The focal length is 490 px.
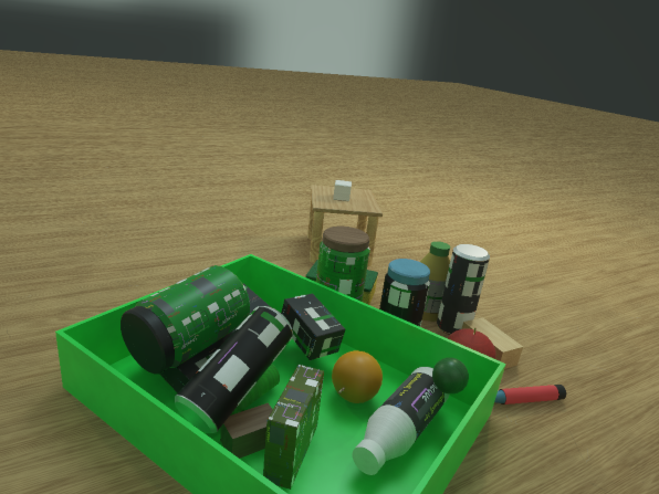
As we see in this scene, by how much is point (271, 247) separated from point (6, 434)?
562mm

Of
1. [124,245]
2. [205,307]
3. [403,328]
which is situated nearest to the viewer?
[205,307]

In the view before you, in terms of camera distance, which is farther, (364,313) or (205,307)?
(364,313)

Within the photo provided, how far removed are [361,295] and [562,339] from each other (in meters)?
0.33

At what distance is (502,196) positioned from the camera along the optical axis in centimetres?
152.0

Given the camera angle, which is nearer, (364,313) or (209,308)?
(209,308)

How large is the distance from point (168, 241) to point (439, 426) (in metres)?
0.62

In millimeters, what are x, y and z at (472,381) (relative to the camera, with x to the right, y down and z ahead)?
(172, 162, 591)

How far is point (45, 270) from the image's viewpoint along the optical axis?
2.630 ft

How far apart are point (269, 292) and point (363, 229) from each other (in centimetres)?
34.4

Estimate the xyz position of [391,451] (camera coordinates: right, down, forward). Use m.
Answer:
(0.061, 0.201, 0.483)

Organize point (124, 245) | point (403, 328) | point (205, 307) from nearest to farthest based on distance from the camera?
1. point (205, 307)
2. point (403, 328)
3. point (124, 245)

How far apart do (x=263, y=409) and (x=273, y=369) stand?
0.07 m

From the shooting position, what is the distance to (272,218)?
3.706 ft

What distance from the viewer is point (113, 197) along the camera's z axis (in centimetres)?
114.4

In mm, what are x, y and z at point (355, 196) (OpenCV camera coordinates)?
(51, -101, 977)

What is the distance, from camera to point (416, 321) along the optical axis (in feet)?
2.26

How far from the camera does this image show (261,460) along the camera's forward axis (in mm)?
493

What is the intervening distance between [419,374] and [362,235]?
22.5 centimetres

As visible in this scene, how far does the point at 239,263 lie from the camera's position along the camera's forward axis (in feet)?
2.43

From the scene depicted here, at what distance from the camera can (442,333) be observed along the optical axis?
75.4 centimetres

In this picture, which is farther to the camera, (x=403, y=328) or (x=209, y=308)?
(x=403, y=328)

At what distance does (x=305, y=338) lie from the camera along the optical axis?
61.1cm
